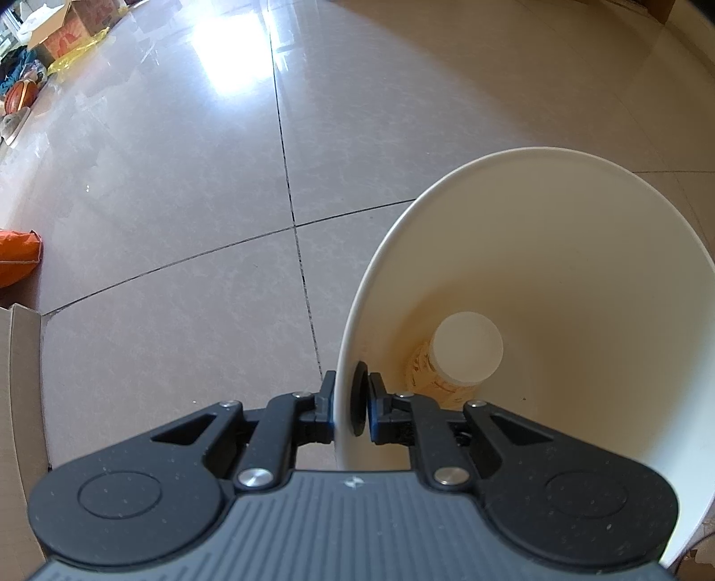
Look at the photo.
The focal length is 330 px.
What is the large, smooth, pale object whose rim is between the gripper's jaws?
It is an open container that looks like a bin or bucket.
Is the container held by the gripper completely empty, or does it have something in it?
It is not completely empty, as there is a small item with a white round top inside.
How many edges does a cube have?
A cube has twelve edges.
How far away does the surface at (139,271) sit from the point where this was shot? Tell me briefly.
44.4cm or so.
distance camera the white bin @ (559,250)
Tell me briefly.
Roughly 19.1cm.
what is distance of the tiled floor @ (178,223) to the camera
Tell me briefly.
I'd say 46.1cm.
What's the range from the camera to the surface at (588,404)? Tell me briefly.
The camera is 19.9cm from the surface at (588,404).
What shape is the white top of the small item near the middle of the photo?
Round, like a disc
